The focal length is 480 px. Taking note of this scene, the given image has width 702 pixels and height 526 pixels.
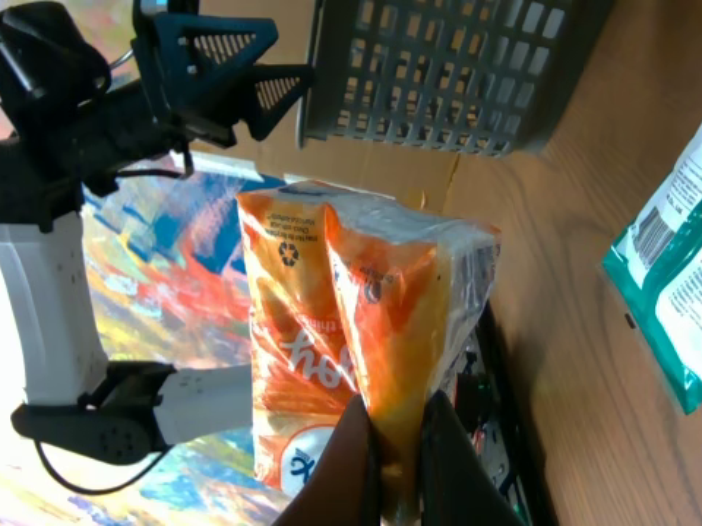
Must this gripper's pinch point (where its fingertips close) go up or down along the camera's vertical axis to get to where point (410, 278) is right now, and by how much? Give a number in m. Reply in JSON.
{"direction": "up", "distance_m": 0.032}

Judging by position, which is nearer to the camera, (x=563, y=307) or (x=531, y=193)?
(x=563, y=307)

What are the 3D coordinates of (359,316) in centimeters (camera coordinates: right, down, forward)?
(0.2, 0.9, 8.2)

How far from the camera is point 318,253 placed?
10.2 cm

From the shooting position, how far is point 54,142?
38.4 centimetres

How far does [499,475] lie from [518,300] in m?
0.189

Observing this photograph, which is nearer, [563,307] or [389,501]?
[389,501]

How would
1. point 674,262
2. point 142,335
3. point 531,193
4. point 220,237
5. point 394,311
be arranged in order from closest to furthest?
point 394,311 → point 674,262 → point 531,193 → point 220,237 → point 142,335

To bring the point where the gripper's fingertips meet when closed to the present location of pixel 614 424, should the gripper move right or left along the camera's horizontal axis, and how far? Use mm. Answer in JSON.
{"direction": "right", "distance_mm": 180}

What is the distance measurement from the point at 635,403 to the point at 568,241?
0.178m

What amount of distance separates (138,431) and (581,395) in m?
0.396

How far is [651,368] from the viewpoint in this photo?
29.6cm

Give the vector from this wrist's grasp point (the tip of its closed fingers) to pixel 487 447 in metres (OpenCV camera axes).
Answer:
(0.130, 0.152, 0.372)

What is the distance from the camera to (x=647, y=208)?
0.312m

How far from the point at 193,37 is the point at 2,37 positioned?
0.469 feet

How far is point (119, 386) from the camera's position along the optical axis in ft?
1.629

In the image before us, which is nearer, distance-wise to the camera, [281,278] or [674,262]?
[281,278]

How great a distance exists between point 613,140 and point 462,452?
1.349 feet

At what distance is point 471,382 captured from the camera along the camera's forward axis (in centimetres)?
50.7

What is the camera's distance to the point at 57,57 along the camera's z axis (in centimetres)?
36.4

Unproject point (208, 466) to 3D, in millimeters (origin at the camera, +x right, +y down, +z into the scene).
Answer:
(-434, 627, 1498)

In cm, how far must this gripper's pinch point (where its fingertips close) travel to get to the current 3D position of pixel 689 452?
25.5

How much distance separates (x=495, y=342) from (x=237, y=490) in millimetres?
1275

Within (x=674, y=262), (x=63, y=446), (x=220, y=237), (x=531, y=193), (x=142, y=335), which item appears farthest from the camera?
(x=142, y=335)

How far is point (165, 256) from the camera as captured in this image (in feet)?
3.681

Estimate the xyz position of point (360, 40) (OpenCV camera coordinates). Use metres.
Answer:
(0.010, -0.212, 0.449)

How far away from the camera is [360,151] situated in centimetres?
95.7
